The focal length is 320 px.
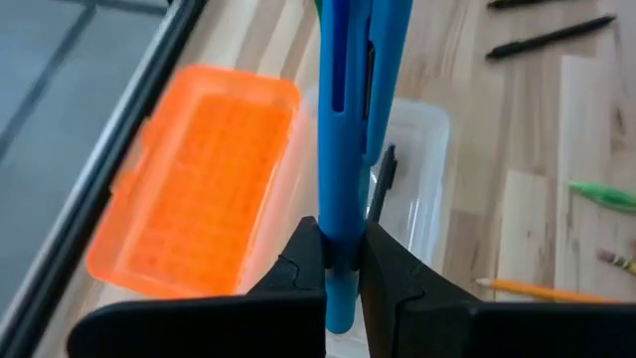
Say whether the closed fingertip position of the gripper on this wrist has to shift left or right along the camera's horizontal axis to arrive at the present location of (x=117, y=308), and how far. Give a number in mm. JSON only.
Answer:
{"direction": "left", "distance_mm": 32}

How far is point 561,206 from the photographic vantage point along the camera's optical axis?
28.1 cm

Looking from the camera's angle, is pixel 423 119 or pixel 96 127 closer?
pixel 423 119

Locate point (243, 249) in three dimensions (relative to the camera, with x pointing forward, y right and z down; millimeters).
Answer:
(288, -68, 60)

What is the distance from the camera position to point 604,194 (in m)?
0.28

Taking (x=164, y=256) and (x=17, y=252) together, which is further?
(x=17, y=252)

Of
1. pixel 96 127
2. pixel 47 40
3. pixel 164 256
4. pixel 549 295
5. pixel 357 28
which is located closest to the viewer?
pixel 357 28

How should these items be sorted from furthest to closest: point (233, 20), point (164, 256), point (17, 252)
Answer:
1. point (17, 252)
2. point (233, 20)
3. point (164, 256)

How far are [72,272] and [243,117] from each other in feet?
0.71

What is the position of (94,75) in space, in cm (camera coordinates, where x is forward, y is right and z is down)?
(157.7, -111.5, -52.9)

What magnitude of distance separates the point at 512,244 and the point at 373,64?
266 mm

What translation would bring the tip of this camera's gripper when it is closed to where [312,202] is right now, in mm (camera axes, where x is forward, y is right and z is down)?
(190, -17, 0)

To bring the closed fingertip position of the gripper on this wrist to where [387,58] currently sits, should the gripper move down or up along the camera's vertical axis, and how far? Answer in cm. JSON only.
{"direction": "up", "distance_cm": 4.6}

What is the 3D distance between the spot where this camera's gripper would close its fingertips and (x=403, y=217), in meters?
0.19

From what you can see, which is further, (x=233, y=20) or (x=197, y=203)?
(x=233, y=20)

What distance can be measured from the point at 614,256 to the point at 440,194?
143 millimetres

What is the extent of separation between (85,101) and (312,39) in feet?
5.30

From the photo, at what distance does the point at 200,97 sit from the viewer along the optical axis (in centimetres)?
34.0

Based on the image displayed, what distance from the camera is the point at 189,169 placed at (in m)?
0.32

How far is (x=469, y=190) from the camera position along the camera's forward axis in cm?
29.3

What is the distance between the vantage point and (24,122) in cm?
150.8

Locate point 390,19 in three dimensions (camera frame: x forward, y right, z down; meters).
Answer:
(0.067, 0.015, -0.034)

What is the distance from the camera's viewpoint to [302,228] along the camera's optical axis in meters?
0.10

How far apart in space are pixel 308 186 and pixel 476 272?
0.536ft

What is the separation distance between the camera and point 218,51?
0.38 m

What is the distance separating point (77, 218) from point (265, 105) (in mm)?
208

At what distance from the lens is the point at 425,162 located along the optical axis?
0.30m
